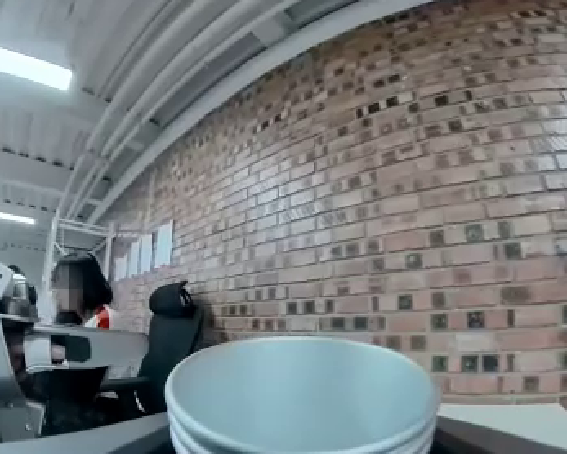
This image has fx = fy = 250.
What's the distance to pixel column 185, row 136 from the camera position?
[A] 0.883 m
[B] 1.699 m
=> [B] 1.699 m
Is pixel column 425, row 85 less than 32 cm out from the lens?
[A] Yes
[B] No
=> [B] No
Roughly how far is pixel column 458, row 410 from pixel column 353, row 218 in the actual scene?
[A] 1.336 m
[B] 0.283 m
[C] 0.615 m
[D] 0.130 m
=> [C] 0.615 m
